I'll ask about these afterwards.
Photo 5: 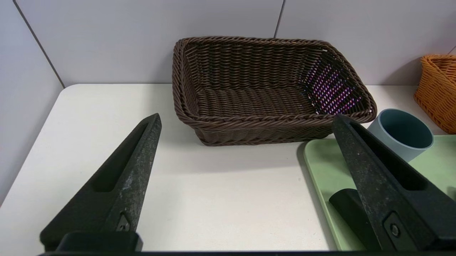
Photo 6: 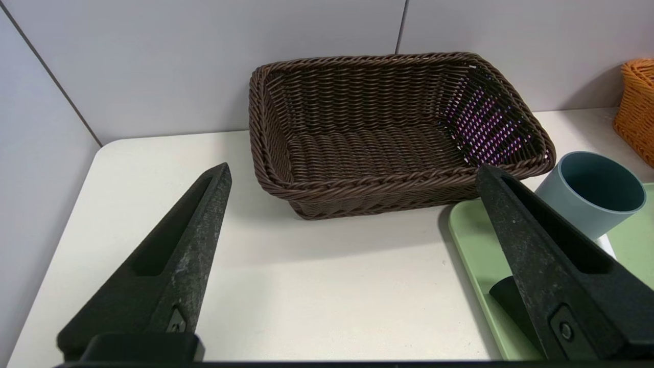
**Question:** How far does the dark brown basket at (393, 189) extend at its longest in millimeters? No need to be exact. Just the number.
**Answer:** 301

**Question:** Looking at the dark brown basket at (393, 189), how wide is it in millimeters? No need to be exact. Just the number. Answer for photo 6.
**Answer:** 192

